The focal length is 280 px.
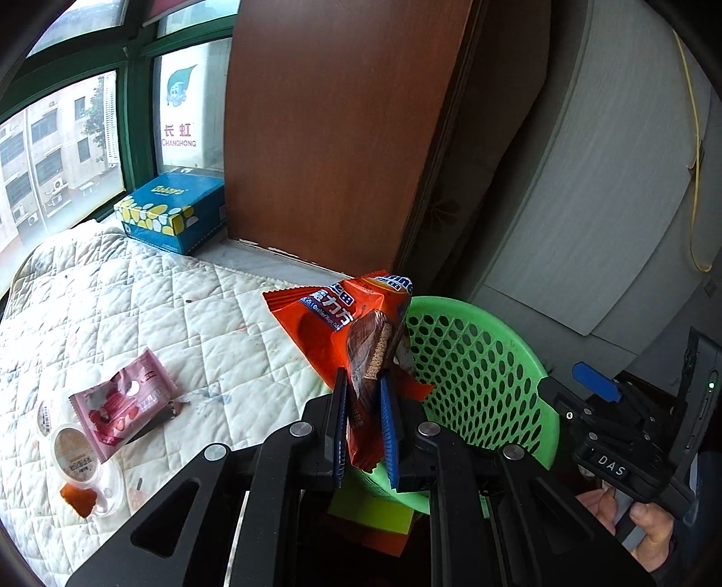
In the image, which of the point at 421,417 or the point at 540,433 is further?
the point at 540,433

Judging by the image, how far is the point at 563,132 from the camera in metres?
0.33

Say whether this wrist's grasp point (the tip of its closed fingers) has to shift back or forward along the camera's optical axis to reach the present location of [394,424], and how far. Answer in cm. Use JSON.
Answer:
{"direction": "back", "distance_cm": 4.8}

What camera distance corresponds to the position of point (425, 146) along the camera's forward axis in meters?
0.27

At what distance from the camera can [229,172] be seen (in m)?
0.36

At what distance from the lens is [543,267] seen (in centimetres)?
52.3

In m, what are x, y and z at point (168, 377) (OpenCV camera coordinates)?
(-0.212, 0.077, 0.246)

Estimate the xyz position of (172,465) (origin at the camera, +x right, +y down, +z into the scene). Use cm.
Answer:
(-18.9, 15.9, 19.8)

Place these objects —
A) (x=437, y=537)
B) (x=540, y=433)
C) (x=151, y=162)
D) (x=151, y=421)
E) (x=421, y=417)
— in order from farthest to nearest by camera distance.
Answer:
(x=151, y=162), (x=540, y=433), (x=151, y=421), (x=421, y=417), (x=437, y=537)

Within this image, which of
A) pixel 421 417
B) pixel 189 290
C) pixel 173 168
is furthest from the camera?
pixel 173 168

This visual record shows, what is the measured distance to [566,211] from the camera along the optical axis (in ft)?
1.39

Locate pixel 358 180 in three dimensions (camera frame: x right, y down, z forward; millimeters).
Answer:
(-3, -159, 323)

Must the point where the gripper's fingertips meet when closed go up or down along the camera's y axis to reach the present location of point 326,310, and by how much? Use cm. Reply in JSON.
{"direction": "up", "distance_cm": 3.3}

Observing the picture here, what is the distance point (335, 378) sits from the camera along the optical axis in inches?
4.41

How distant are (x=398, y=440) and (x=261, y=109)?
393 mm

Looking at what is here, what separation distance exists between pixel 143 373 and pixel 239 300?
0.17 meters

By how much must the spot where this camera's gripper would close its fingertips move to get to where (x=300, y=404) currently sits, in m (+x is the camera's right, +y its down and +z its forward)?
(-0.062, 0.067, 0.145)

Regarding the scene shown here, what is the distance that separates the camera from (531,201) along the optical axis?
1.467ft

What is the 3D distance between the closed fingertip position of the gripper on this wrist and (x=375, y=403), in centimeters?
2.1

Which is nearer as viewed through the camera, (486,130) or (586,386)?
(586,386)

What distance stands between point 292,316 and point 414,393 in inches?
2.67

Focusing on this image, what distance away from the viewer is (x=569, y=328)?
23.44 inches

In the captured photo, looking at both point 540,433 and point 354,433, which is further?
point 540,433

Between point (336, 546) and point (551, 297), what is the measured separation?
2.310 ft

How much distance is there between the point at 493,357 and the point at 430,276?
436mm

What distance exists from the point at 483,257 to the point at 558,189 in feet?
0.84

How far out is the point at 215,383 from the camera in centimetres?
27.2
